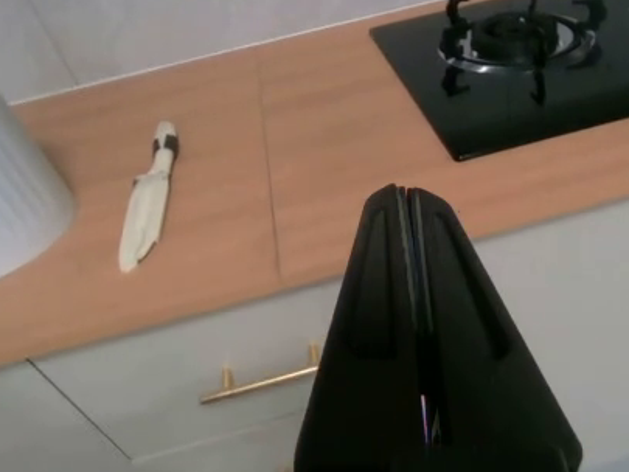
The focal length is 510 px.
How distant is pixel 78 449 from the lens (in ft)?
1.82

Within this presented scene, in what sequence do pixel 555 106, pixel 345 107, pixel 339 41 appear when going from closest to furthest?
pixel 555 106
pixel 345 107
pixel 339 41

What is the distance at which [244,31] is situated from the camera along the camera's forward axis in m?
0.83

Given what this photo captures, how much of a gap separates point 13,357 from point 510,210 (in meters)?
0.41

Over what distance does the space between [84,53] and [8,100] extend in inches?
6.00

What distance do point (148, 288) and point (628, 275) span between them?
0.46m

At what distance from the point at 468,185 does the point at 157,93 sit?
524mm

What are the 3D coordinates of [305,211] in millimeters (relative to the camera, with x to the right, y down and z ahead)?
(-7, -22, 469)

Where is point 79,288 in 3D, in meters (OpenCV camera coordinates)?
(-0.200, 0.045, 0.464)

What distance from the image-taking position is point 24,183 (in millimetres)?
506

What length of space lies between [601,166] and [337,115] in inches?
11.65

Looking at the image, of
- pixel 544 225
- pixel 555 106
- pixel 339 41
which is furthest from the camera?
pixel 339 41

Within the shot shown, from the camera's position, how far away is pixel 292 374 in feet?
1.66

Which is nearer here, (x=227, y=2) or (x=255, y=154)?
(x=255, y=154)

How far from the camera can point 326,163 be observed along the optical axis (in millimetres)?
522

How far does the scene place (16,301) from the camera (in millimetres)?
469

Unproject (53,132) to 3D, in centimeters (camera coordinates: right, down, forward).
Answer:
(-35.9, -14.4, 74.6)

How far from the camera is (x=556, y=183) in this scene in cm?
41.8

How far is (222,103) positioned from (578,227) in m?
0.48

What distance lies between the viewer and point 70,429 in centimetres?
52.7

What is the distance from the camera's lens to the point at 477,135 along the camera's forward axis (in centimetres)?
49.1

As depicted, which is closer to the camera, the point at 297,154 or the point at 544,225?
the point at 544,225
